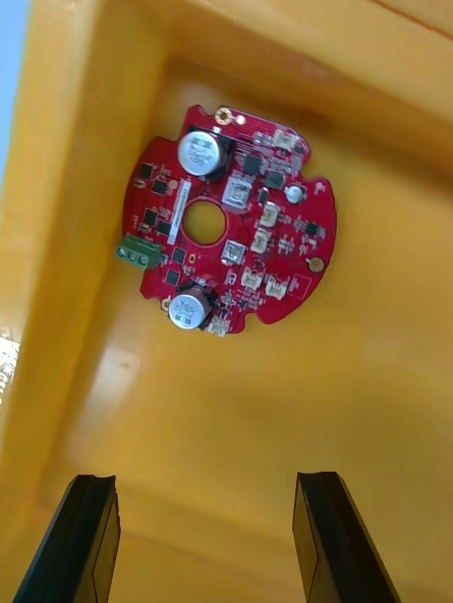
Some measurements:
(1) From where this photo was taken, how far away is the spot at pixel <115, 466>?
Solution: 0.239 m
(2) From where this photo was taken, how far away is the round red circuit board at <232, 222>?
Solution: 0.168 m
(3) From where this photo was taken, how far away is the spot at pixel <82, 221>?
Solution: 0.155 m
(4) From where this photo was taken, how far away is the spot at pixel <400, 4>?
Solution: 0.138 m
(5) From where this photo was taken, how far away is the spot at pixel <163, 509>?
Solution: 0.251 m
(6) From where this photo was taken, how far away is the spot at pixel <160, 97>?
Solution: 0.159 m
